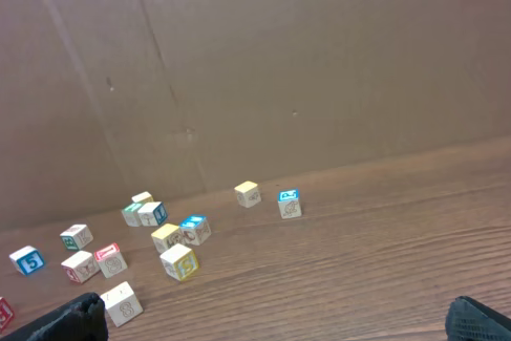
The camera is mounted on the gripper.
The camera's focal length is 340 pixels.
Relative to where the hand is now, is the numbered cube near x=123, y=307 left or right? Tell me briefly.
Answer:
Looks like left.
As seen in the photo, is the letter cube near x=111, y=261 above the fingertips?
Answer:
Yes.
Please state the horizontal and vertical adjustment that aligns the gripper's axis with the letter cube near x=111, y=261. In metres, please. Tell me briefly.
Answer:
It's 0.233 m to the left and 0.207 m down.
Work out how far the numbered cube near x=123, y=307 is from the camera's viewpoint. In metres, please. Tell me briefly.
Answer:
The numbered cube near x=123, y=307 sits about 0.363 m away.
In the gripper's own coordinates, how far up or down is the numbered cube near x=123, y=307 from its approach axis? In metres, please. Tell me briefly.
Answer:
You'd move 0.197 m down.
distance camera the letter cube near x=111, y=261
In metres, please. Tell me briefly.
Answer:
Approximately 0.453 m.
